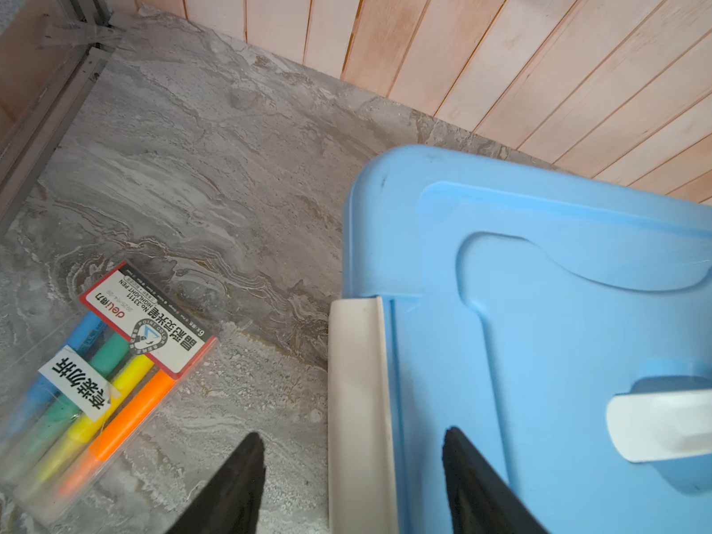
Prompt: What forward distance along the gripper's axis separates the fingertips from the blue lid at (x=559, y=288), in metres? Reply in plain English.
Response: Along the tool axis, the blue lid at (x=559, y=288) sits beyond the tool tip by 0.06 metres.

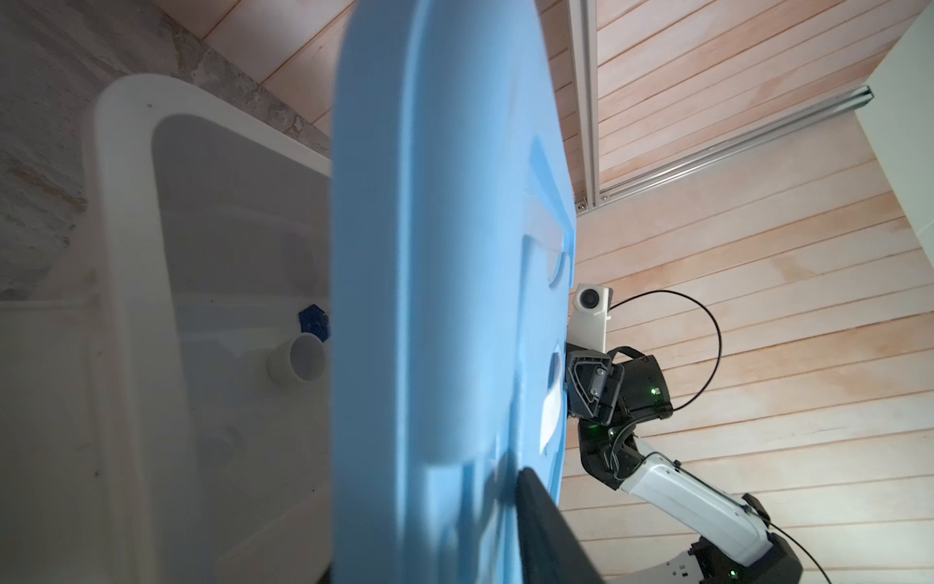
Prompt: What forward distance along the gripper's axis separates the fingertips from the small cup at (x=296, y=359), in metres? Reply in plain English.
Response: Along the tool axis, the small cup at (x=296, y=359) sits beyond the tool tip by 0.19 metres.

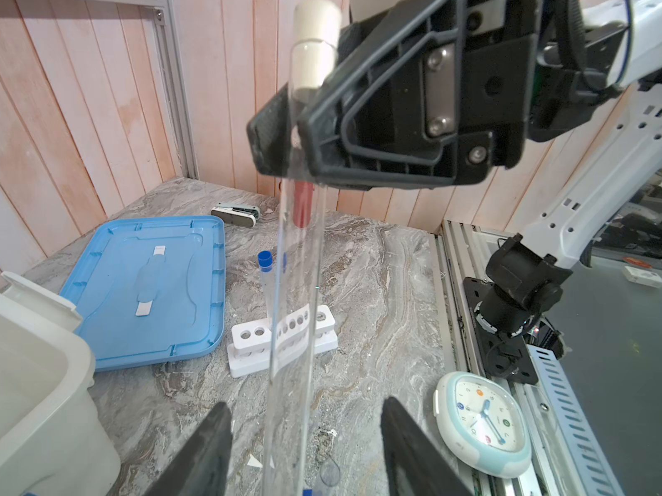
Prompt: What forward distance along the gripper's axis separates the fingertips from the white bin at (x=10, y=434), in metres? Reply in plain English.
Response: Along the tool axis, the white bin at (x=10, y=434) sits beyond the tool tip by 0.04 metres.

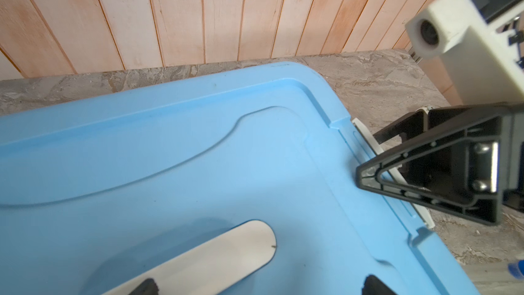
Prompt: What forward distance along the gripper's axis separates the fingertips from the blue lid at (x=108, y=181), in metres? Reply in plain English.
Response: Along the tool axis, the blue lid at (x=108, y=181) sits beyond the tool tip by 0.04 metres.

